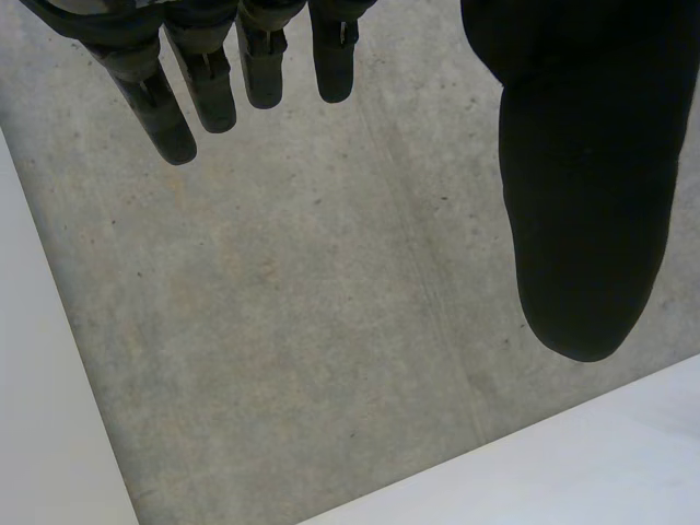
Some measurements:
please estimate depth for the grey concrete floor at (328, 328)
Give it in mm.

715

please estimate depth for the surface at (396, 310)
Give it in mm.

729

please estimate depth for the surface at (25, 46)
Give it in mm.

674

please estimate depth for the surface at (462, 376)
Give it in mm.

739

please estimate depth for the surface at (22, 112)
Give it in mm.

671

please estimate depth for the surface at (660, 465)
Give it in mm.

551

